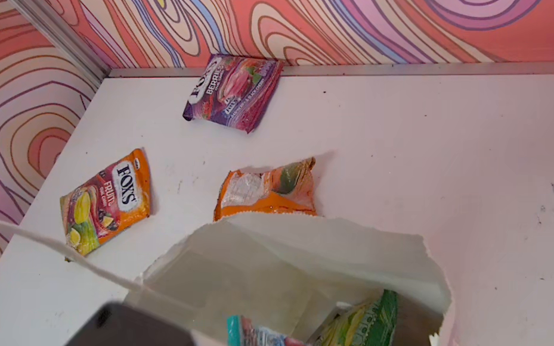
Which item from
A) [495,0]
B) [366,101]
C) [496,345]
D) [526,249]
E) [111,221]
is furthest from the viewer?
[111,221]

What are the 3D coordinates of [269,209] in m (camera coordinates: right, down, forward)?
(-0.008, 0.042, 0.490)

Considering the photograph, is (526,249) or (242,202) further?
(242,202)

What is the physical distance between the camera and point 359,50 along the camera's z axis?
613 mm

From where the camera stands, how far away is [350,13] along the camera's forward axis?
0.563 meters

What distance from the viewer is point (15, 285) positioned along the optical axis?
2.174 ft

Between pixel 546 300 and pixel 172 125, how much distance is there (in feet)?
1.927

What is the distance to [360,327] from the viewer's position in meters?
0.302

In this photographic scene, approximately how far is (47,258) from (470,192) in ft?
2.077

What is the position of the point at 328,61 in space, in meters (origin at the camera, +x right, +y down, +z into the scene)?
(0.085, -0.172, 0.651)

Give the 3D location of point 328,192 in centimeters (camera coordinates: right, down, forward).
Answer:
(6.9, 2.4, 52.4)

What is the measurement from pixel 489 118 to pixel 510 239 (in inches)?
5.97

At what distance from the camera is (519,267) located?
1.284 feet

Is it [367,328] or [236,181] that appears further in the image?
[236,181]

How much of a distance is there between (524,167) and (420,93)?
0.541ft

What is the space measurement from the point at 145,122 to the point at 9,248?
11.73 inches

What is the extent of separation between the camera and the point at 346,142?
0.549 m

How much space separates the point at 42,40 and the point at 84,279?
46.3 cm

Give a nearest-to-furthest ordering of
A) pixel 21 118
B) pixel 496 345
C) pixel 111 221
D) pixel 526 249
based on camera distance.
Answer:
pixel 496 345 → pixel 526 249 → pixel 111 221 → pixel 21 118

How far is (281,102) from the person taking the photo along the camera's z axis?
63.6cm

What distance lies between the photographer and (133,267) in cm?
58.8

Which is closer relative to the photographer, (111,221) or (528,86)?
(528,86)

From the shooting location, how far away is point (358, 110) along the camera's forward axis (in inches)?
22.36
